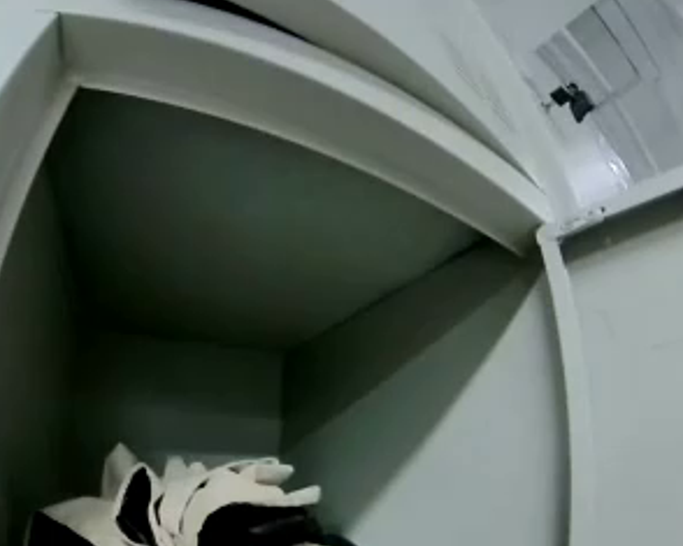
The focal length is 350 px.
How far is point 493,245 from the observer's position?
25.3 cm

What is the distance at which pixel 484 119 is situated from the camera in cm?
20.6

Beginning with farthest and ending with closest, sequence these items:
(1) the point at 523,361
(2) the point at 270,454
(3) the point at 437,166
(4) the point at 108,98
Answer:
1. (2) the point at 270,454
2. (1) the point at 523,361
3. (3) the point at 437,166
4. (4) the point at 108,98

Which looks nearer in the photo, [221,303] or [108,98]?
[108,98]

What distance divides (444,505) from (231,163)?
0.840ft

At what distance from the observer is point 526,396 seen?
0.200m

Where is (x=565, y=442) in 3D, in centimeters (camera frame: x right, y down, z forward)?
(13.0, 8.3, 17.0)

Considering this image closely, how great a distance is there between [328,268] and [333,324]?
0.117 m

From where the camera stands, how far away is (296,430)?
39.7 cm

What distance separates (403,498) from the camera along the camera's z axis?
9.56 inches

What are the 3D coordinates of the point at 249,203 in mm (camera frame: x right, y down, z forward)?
(-52, -42, 209)

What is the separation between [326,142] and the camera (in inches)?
6.32

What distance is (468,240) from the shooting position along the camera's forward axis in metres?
0.258

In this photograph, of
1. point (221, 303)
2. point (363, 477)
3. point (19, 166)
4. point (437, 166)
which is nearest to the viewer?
point (19, 166)

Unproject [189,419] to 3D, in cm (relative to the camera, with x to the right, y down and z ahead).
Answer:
(-19.1, 17.7, 38.5)

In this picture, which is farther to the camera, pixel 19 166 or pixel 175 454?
pixel 175 454

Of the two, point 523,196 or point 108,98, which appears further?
point 523,196

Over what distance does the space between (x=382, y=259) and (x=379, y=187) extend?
0.255ft

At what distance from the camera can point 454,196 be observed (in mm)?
194

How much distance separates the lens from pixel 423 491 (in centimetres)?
23.2

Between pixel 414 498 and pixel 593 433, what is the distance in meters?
0.146

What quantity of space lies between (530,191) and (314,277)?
6.56 inches

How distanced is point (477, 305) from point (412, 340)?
6.5 centimetres
